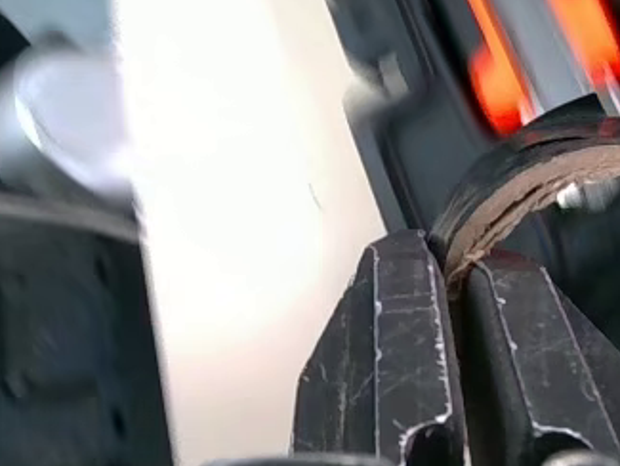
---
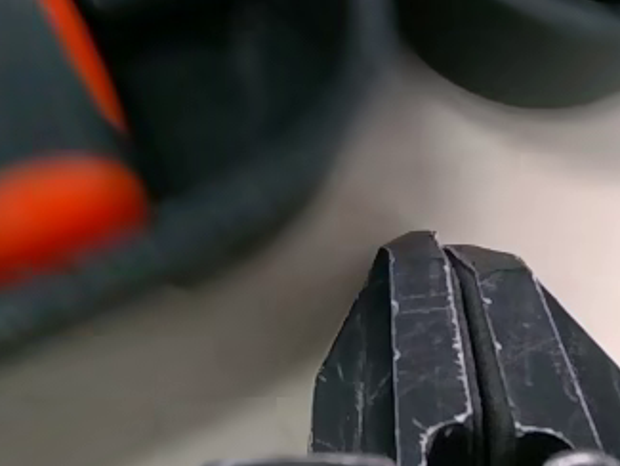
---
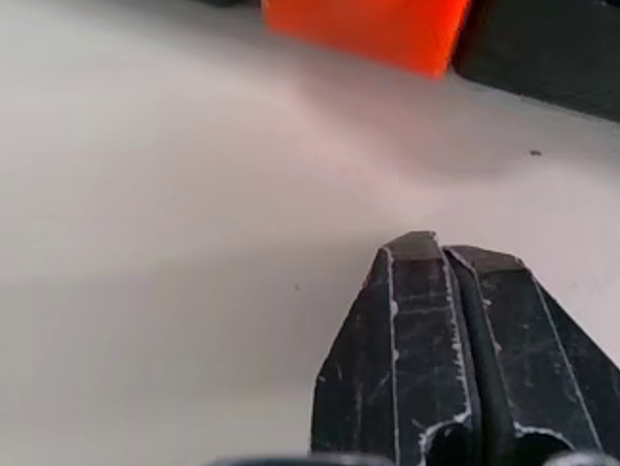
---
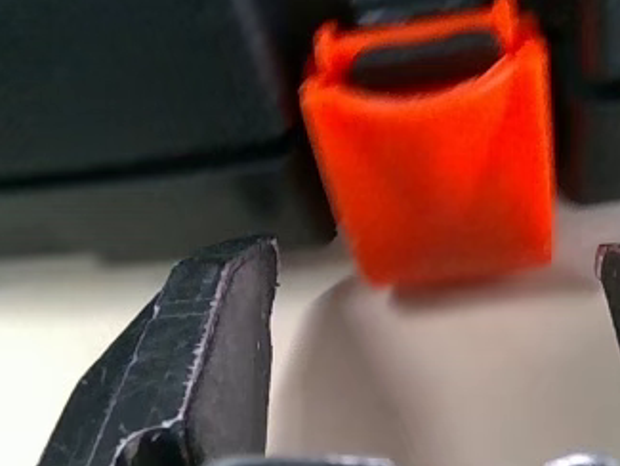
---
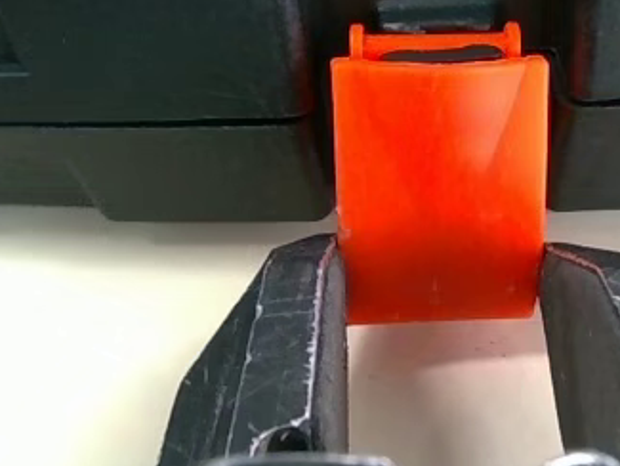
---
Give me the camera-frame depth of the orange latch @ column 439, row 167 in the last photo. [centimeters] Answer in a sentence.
Looking through the camera, the orange latch @ column 439, row 167 in the last photo is about 9.4 cm away.
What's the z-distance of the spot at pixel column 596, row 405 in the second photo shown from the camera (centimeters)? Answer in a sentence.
The camera sees the spot at pixel column 596, row 405 in the second photo shown at a depth of 6.2 cm.
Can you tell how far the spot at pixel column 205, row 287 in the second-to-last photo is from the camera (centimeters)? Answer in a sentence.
Along the camera's viewing axis, the spot at pixel column 205, row 287 in the second-to-last photo is 8.5 cm out.
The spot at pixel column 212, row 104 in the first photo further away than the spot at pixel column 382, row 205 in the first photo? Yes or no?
Yes.
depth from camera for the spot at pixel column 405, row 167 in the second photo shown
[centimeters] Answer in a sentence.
The spot at pixel column 405, row 167 in the second photo shown sits 10.7 cm from the camera.
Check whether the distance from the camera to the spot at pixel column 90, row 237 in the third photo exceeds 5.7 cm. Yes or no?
Yes.
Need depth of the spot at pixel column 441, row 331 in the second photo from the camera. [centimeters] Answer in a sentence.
Looking through the camera, the spot at pixel column 441, row 331 in the second photo is about 7.1 cm away.
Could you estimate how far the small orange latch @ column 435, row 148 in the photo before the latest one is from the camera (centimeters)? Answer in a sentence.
The camera is separated from the small orange latch @ column 435, row 148 in the photo before the latest one by 8.3 cm.
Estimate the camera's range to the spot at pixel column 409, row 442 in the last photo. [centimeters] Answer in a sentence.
From where the picture was taken, the spot at pixel column 409, row 442 in the last photo is about 10.3 cm away.
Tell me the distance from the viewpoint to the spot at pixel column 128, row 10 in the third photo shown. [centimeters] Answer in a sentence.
Looking through the camera, the spot at pixel column 128, row 10 in the third photo shown is about 11.6 cm away.
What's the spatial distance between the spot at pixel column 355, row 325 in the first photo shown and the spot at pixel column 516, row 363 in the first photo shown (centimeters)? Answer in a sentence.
The 3D distance between the spot at pixel column 355, row 325 in the first photo shown and the spot at pixel column 516, row 363 in the first photo shown comes to 1.7 cm.
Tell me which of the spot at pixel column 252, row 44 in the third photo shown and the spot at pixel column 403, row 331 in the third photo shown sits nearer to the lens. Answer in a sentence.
Between the spot at pixel column 252, row 44 in the third photo shown and the spot at pixel column 403, row 331 in the third photo shown, the one closer to the camera is the spot at pixel column 403, row 331 in the third photo shown.
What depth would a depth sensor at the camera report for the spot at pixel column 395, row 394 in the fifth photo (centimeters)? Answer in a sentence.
Looking through the camera, the spot at pixel column 395, row 394 in the fifth photo is about 10.7 cm away.
